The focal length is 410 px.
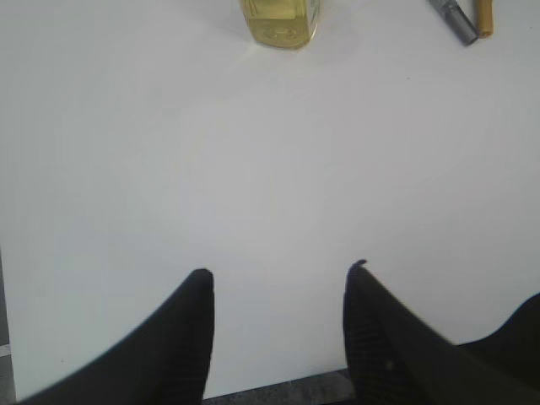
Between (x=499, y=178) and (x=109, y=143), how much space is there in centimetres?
34.7

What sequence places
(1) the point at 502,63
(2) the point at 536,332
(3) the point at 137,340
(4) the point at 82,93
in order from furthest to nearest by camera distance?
(4) the point at 82,93, (1) the point at 502,63, (2) the point at 536,332, (3) the point at 137,340

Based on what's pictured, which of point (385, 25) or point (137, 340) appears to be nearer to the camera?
point (137, 340)

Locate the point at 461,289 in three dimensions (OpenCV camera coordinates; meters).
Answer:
(0.152, 0.081, 0.333)

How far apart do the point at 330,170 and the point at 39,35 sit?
1.073 ft

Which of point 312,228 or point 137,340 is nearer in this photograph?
point 137,340

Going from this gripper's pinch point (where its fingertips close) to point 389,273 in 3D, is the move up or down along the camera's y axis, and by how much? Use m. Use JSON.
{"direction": "down", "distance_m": 0.039}

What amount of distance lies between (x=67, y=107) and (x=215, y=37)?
0.160 m

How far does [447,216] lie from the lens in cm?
34.3

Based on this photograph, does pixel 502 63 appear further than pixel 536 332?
Yes

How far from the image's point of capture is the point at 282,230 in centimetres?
36.1

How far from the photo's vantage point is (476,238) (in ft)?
1.107

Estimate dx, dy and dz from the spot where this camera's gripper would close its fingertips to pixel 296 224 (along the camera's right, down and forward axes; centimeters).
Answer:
(2.0, 0.0, 23.9)

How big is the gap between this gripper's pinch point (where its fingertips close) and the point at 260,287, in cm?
24.2

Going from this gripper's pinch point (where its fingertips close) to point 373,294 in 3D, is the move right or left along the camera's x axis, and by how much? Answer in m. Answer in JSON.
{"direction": "right", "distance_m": 0.022}

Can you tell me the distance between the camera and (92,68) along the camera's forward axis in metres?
0.413

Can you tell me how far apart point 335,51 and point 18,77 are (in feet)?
1.038

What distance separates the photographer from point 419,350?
0.077 metres

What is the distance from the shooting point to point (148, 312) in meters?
0.367

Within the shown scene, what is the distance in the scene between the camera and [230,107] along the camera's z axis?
38.6 centimetres

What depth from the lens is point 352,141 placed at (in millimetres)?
365

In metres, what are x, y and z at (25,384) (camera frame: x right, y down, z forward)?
(-0.219, 0.175, 0.374)

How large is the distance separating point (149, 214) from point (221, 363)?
0.144 metres

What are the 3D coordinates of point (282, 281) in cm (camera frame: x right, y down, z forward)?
(1.0, 7.9, 35.4)

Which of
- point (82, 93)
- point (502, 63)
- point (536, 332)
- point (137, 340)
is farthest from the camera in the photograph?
point (82, 93)

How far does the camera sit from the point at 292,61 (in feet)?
1.262

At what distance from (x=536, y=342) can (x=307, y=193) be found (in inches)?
8.22
